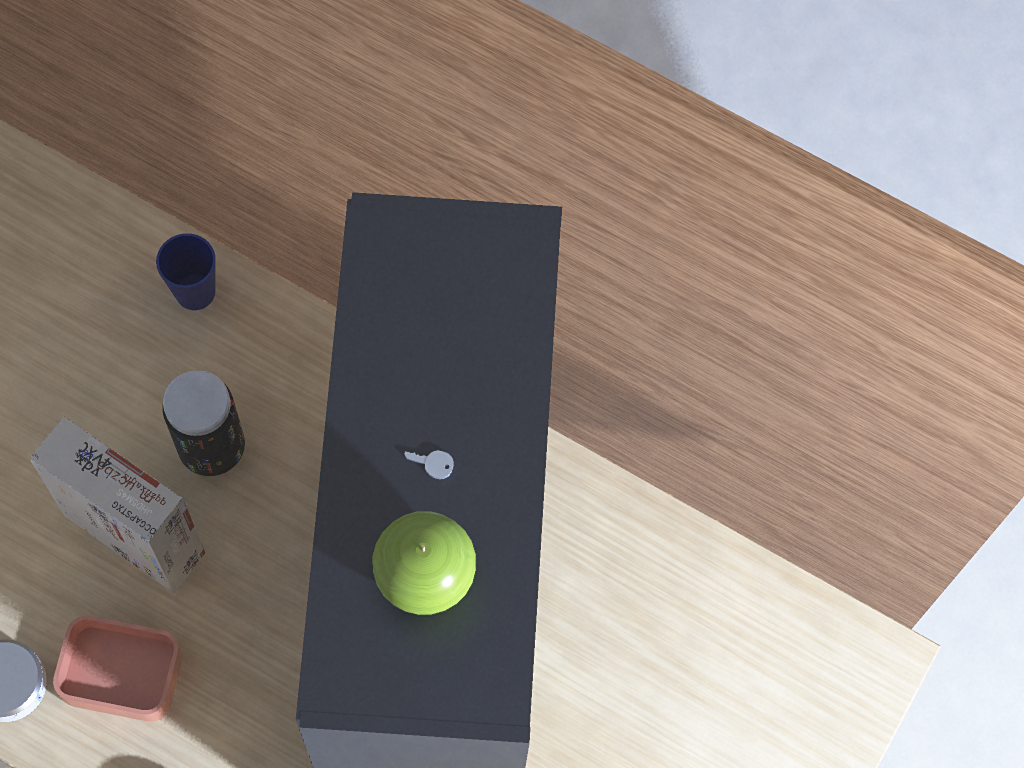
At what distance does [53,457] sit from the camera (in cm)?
219.0

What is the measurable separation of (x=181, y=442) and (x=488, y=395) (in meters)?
0.635

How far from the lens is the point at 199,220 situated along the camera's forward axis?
3.277 meters

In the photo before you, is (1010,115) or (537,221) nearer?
(537,221)

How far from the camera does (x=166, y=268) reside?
2.429 metres

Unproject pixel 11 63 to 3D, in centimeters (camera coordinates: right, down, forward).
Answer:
(-73.5, -47.1, 312.1)

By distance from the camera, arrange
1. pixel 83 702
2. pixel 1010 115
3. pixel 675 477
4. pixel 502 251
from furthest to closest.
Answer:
pixel 1010 115 > pixel 675 477 > pixel 83 702 > pixel 502 251

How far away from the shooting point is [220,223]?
10.612ft

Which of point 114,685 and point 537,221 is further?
point 114,685

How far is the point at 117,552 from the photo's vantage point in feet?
7.756

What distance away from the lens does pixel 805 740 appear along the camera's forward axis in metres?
2.318

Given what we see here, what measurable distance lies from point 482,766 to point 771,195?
0.725 meters

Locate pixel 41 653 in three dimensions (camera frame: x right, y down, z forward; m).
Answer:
(-0.516, 0.296, 2.331)

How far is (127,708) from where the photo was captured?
2.273 m

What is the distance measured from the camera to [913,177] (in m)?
3.501

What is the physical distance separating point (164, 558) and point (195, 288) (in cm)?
32.8

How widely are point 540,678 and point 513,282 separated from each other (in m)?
0.671
